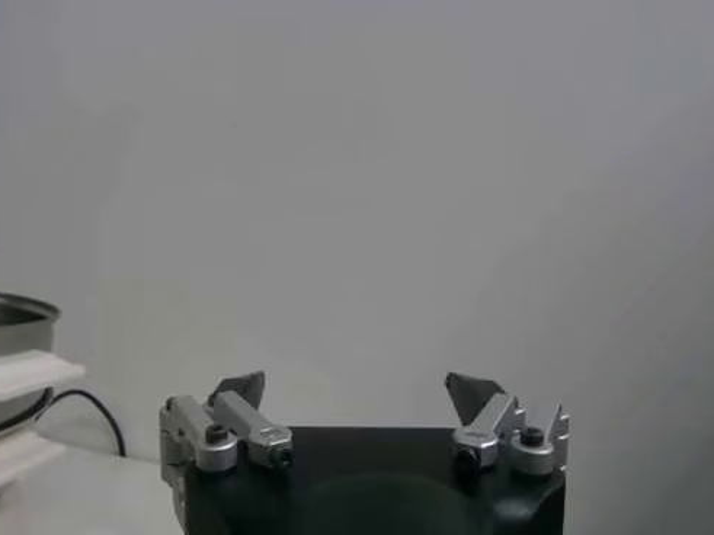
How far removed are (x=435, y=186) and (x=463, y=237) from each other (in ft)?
0.230

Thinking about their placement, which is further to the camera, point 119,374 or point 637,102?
point 119,374

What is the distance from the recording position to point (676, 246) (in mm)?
543

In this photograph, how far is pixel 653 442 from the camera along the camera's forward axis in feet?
1.788

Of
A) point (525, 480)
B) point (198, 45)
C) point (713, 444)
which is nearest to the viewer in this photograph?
point (525, 480)

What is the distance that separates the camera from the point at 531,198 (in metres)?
0.567

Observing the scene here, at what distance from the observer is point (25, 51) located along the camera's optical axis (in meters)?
0.667

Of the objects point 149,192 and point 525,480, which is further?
point 149,192

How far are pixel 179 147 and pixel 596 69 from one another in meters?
0.527

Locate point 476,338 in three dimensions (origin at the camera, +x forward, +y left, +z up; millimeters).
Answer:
(575, -141, -84)

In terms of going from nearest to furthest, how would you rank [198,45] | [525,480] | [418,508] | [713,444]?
1. [418,508]
2. [525,480]
3. [713,444]
4. [198,45]

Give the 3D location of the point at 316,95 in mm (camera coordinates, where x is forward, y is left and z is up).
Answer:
(609, 53, 221)

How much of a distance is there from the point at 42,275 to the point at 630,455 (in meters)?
0.793

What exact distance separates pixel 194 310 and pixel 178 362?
74 millimetres

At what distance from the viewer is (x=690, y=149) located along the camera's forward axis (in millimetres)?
542

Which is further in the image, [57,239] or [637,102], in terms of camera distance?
[57,239]

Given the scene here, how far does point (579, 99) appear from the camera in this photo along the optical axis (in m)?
0.560

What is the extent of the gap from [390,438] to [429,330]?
43.1 cm

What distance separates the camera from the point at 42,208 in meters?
0.660

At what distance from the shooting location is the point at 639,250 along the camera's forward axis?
0.548m

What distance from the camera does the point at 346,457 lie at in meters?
0.147

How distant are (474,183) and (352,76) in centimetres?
20.4

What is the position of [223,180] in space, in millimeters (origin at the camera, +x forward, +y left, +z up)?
(626, 179, 115)
